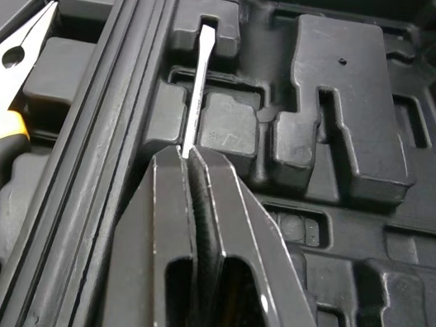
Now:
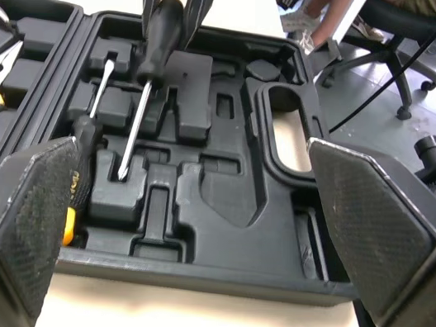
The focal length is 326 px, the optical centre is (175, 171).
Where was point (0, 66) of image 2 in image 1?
[19, 52]
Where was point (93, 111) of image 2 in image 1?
[188, 142]
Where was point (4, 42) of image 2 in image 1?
[26, 4]
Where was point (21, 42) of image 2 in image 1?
[55, 4]
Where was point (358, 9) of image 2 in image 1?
out of view
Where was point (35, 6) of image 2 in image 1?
out of view
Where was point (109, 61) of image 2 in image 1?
[205, 37]
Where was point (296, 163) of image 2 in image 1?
out of view
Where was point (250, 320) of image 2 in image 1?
out of view
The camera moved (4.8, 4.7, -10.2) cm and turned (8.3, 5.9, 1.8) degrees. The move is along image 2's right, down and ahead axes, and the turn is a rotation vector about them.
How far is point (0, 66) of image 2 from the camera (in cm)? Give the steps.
In image 1: (19, 52)
Lens distortion: small
Corrected for the turn = (19, 52) rotated by (-8.3, -5.9, -1.8) degrees = (-20, 104)
Parallax in y = 104 − 66 = 38 px
Pixels from centre = 104 − 171 = -67 px
Depth = (focal length × move down − pixels from centre × move ahead) ÷ parallax = (326 × 4.7 − (-67) × (-10.2)) ÷ 38 = (1532.2 − 683.4) ÷ 38 = 848.8 ÷ 38 = 22.3 cm
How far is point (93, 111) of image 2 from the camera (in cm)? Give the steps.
In image 1: (188, 142)
Lens distortion: small
Corrected for the turn = (188, 142) rotated by (-8.3, -5.9, -1.8) degrees = (154, 189)
Parallax in y = 189 − 111 = 78 px
Pixels from centre = 189 − 171 = 18 px
Depth = (focal length × move down − pixels from centre × move ahead) ÷ parallax = (326 × 4.7 − 18 × (-10.2)) ÷ 78 = (1532.2 − (-183.6)) ÷ 78 = 1715.8 ÷ 78 = 22.0 cm
